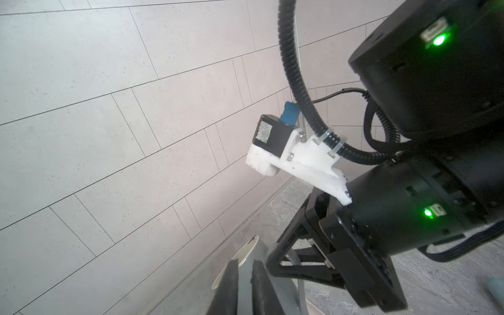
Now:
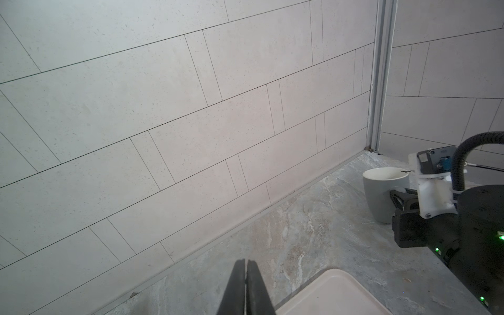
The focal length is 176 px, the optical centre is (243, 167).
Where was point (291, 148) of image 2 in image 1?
[237, 180]
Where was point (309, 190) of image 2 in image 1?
[259, 216]
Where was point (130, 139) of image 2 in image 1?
[50, 208]
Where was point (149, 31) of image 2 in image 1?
[68, 94]
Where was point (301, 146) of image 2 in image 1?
[246, 177]
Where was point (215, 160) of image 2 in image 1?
[160, 208]
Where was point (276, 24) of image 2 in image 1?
[205, 77]
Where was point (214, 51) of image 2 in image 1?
[146, 105]
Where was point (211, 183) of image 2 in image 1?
[158, 233]
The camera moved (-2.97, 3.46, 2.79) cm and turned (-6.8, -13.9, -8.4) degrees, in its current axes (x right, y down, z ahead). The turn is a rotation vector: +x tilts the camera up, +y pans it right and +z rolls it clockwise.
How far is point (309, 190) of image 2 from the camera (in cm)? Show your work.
Same point in image 1: (259, 216)
Lens distortion: small
Corrected for the turn = (259, 216) rotated by (6.8, 13.9, 8.4) degrees = (297, 201)
Parallax in x = 297 - 309 = -12 px
Pixels from centre = 297 - 243 = 54 px
Depth = (focal length * move right - pixels from centre * move ahead) / parallax = (176 * (-2.97) - 54 * 2.79) / (-12) = (-522.72 - 150.66) / (-12) = -673.38 / (-12) = 56.1 cm
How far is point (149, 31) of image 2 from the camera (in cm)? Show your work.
Same point in image 1: (68, 94)
Lens distortion: small, but non-square pixels can throw off triangulation
Depth ~ 31.9 cm
